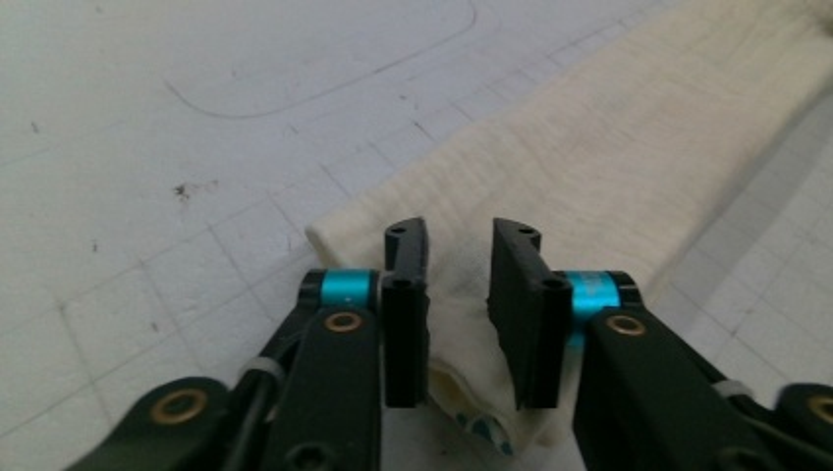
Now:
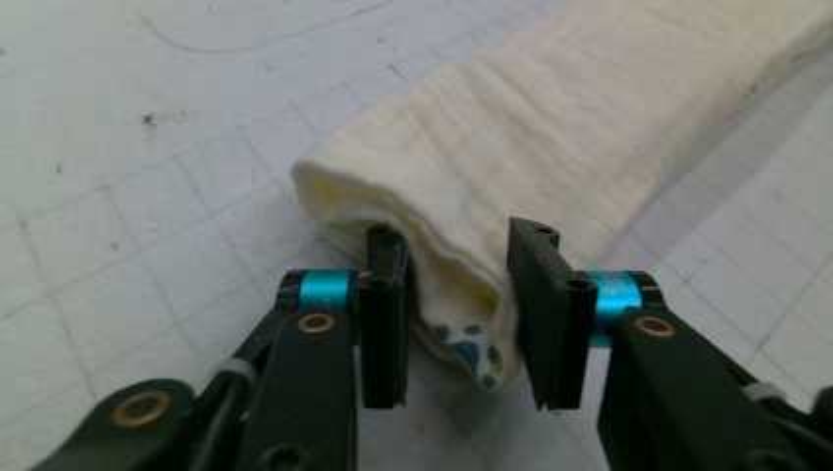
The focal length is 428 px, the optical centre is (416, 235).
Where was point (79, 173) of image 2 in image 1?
[115, 250]
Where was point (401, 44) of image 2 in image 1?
[423, 100]
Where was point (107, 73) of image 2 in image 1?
[138, 145]
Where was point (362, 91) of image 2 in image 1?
[389, 150]
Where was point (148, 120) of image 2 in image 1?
[180, 191]
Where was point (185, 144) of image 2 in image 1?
[219, 214]
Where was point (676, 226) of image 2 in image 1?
[715, 275]
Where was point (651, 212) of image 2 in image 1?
[687, 262]
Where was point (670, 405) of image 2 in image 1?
on the gripper
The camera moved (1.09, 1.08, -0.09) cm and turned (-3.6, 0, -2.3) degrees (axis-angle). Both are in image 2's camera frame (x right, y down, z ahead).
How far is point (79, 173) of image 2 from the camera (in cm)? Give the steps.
In image 1: (115, 250)
Lens distortion: small
Corrected for the turn = (115, 250) rotated by (3.6, 0, 2.3) degrees = (115, 211)
Shift in y = 211 − 173 = 38 px
Pixels from centre = 211 − 235 = -24 px
Depth = (focal length × move down − pixels from centre × move ahead) / shift = (428 × 1.08 − (-24) × (-0.09)) / 38 = (462.24 − 2.16) / 38 = 460.08 / 38 = 12.1 cm
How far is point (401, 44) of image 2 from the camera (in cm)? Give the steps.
In image 1: (423, 100)
Lens distortion: small
Corrected for the turn = (423, 100) rotated by (3.6, 0, 2.3) degrees = (429, 70)
Shift in x = 429 − 401 = 28 px
Pixels from centre = 429 − 416 = 13 px
Depth = (focal length × move right − pixels from centre × move ahead) / shift = (428 × 1.09 − 13 × (-0.09)) / 28 = (466.52 − (-1.17)) / 28 = 467.69 / 28 = 16.7 cm
